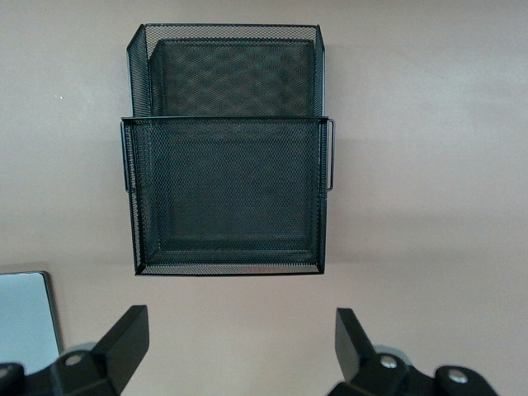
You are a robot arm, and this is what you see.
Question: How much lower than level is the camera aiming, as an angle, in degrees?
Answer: 81 deg.

